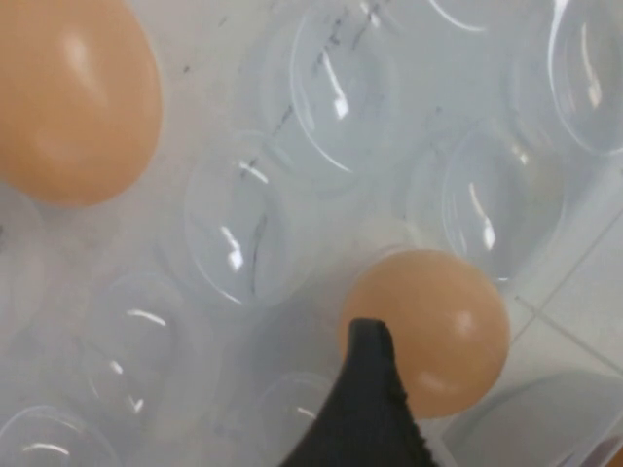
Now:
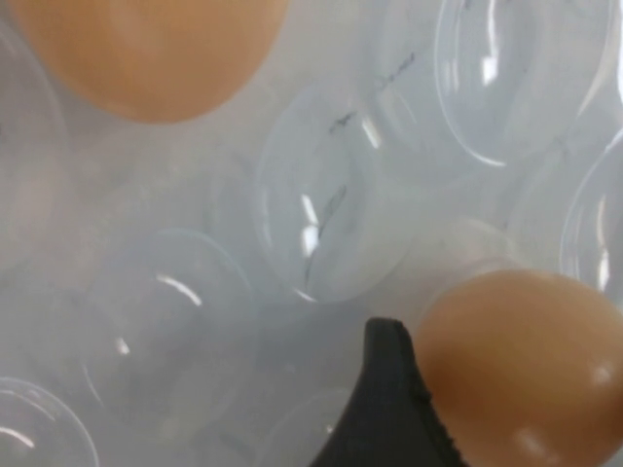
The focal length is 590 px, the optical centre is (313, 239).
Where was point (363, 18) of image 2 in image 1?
[245, 91]
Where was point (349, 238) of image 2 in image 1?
[278, 254]
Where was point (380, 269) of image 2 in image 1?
[309, 273]
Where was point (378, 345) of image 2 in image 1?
on the gripper
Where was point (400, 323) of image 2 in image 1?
on the gripper
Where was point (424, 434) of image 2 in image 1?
on the gripper
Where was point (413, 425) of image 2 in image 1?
on the gripper
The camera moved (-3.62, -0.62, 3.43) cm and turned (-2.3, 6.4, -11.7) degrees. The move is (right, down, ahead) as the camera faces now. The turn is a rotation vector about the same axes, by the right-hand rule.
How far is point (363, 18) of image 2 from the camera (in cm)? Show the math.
Match in image 1: (245, 91)
Lens distortion: small
Corrected for the turn = (245, 91) rotated by (2.3, -6.4, 11.7) degrees = (211, 45)
Parallax in x = 211 − 363 = -152 px
Pixels from centre = 211 − 313 = -102 px
Depth = (focal length × move right − pixels from centre × move ahead) / parallax = (590 × (-3.62) − (-102) × 3.43) / (-152) = (-2135.8 − (-349.86)) / (-152) = -1785.94 / (-152) = 11.7 cm
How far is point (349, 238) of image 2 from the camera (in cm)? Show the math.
Match in image 1: (278, 254)
Lens distortion: small
Corrected for the turn = (278, 254) rotated by (2.3, -6.4, 11.7) degrees = (212, 216)
Parallax in x = 212 − 349 = -137 px
Pixels from centre = 212 − 313 = -101 px
Depth = (focal length × move right − pixels from centre × move ahead) / parallax = (590 × (-3.62) − (-101) × 3.43) / (-137) = (-2135.8 − (-346.43)) / (-137) = -1789.37 / (-137) = 13.1 cm
